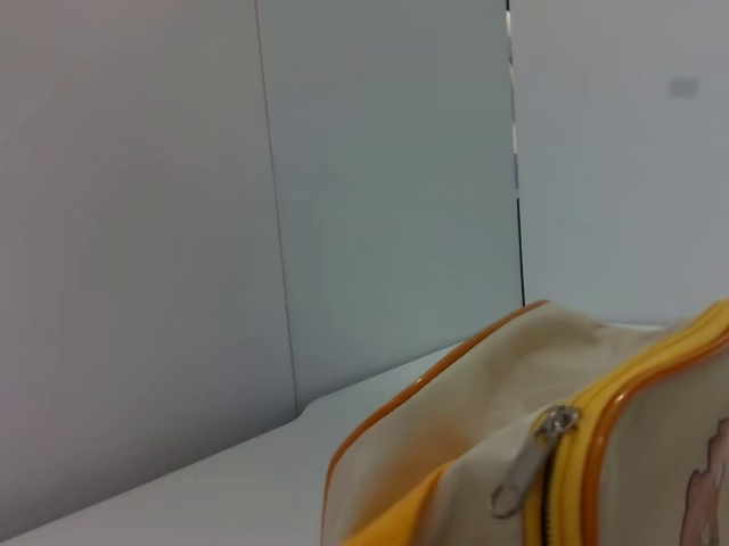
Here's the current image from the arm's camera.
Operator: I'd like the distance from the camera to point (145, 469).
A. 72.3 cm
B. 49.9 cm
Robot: B
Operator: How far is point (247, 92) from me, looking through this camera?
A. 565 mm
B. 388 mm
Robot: A
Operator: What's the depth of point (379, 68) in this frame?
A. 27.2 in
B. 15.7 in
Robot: A
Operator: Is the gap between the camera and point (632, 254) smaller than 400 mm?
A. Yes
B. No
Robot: B
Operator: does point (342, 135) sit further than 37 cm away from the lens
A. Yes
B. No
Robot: A
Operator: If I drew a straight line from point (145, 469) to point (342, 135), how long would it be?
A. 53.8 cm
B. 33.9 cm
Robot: B
